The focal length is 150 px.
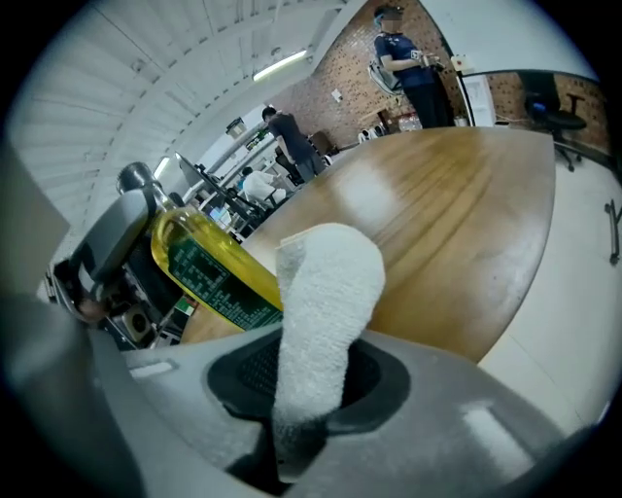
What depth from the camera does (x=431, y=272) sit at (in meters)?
0.101

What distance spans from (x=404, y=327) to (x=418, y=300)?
23mm

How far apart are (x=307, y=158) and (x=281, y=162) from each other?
114.6cm

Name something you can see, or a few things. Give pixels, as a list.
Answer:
- folded white terry cloth [326, 292]

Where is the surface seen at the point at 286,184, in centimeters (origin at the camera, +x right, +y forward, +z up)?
(-52.0, 270.4, 127.1)

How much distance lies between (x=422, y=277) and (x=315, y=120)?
5742 millimetres

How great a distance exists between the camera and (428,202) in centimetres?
14.1

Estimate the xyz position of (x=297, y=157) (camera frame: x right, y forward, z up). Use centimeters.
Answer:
(-17.9, 158.5, 110.6)

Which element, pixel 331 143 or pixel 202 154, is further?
pixel 331 143

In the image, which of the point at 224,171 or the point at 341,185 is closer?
the point at 341,185

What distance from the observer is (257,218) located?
245.1 cm

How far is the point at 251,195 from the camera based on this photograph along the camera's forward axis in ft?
7.107

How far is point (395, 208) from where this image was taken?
17.1 centimetres

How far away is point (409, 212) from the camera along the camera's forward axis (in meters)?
0.152

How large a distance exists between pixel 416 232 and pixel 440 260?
1.59 inches

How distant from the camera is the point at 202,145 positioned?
256.3 cm

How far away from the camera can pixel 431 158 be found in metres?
0.180

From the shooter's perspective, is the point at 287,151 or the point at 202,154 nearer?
the point at 287,151
